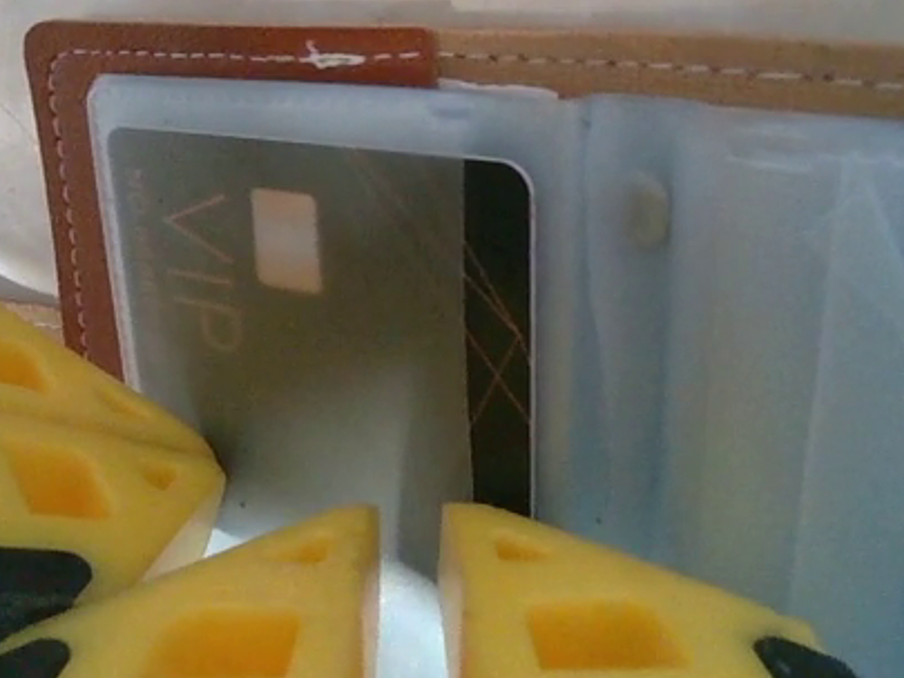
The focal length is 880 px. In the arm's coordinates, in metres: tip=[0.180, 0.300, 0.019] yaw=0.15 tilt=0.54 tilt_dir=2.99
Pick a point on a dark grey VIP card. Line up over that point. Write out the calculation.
Dark grey VIP card: pixel (327, 299)
Going straight down, the gripper lands at: (418, 542)
Gap right in the picture: about -0.011 m
Gap up in the picture: about 0.025 m
Picture right, in the arm's axes = (cos(yaw), sin(yaw)) = (cos(0.15), sin(0.15)) = (0.989, 0.149)
Picture up, in the arm's axes = (-sin(yaw), cos(yaw)) = (-0.149, 0.989)
Move = gap right * picture right + gap up * picture up = -0.011 * (0.989, 0.149) + 0.025 * (-0.149, 0.989) = (-0.015, 0.023) m
New position = tip + move = (0.180, 0.300) + (-0.015, 0.023) = (0.165, 0.323) m
Distance to move = sqrt((-0.015)^2 + 0.023^2) = 0.027 m
Lined up to begin with (within 0.02 m)? 0.027 >= 0.02, so no
